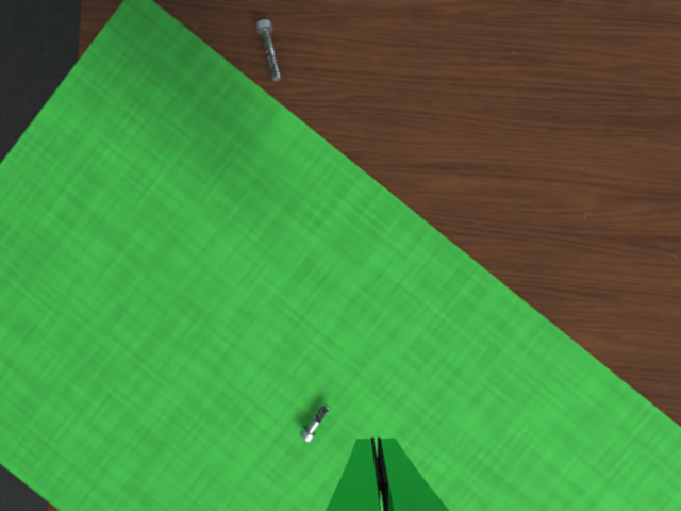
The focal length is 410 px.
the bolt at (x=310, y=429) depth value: 25.0 cm.
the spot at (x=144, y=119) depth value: 25.1 cm.
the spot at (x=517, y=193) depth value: 25.2 cm.
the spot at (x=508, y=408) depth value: 25.6 cm.
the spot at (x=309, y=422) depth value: 25.7 cm.
